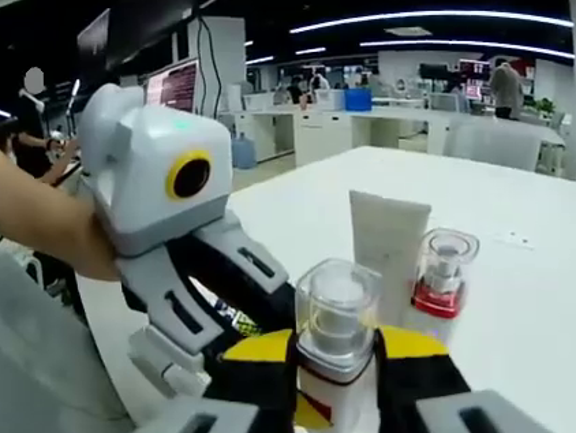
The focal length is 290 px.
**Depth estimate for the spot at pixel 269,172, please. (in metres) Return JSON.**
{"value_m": 3.420}

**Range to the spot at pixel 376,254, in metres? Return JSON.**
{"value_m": 0.199}

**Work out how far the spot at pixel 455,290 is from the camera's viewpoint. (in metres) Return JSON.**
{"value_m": 0.164}

